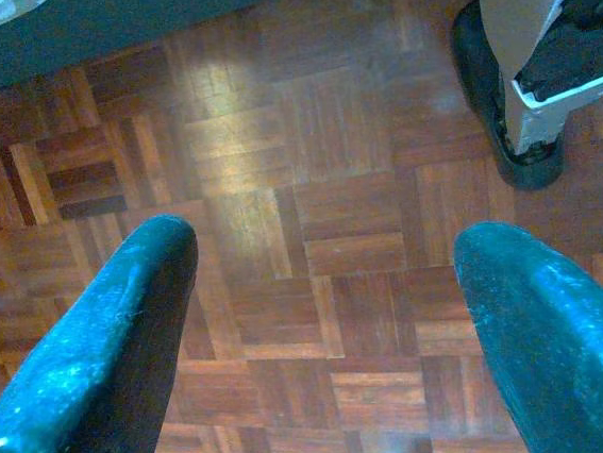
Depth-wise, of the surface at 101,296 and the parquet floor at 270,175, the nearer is the surface at 101,296.
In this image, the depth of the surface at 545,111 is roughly 293 millimeters.
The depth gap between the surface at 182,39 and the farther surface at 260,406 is 153 millimeters.
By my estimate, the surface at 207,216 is 657 millimeters from the camera.
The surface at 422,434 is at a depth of 686 millimeters.
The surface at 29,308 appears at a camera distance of 808 millimeters.
